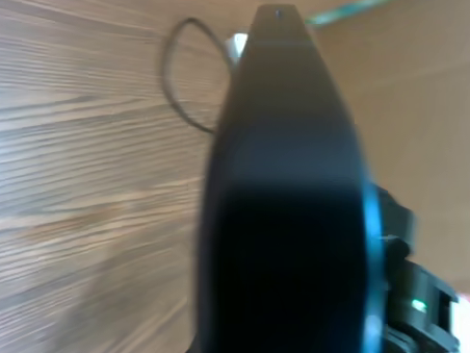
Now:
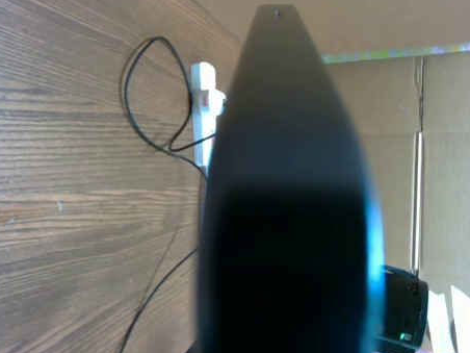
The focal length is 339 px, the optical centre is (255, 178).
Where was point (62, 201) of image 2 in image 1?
[131, 199]
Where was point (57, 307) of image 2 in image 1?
[147, 300]
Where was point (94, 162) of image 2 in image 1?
[152, 157]
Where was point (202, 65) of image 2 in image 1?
[237, 37]
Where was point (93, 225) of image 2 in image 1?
[163, 218]
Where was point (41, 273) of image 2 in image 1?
[125, 270]
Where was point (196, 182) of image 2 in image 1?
hidden
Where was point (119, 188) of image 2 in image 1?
[181, 179]
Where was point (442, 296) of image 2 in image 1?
out of view
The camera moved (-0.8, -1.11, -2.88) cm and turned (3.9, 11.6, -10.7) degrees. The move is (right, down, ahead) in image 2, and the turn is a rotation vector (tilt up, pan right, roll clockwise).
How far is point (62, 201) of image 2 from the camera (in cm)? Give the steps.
Same point in image 1: (131, 199)
Lens distortion: small
Without the rotation = (131, 199) rotated by (-3.9, -11.6, 10.7) degrees = (41, 193)
Shift in x = 41 − 62 = -21 px
Pixels from centre = 41 − 255 = -214 px
Depth = (focal length × move right − pixels from centre × move ahead) ÷ shift = (339 × (-0.8) − (-214) × (-2.88)) ÷ (-21) = (-271.2 − 616.32) ÷ (-21) = -887.52 ÷ (-21) = 42.3 cm
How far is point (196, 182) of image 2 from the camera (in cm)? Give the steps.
Same point in image 1: hidden, so can't triangulate
Depth ≈ 69.1 cm
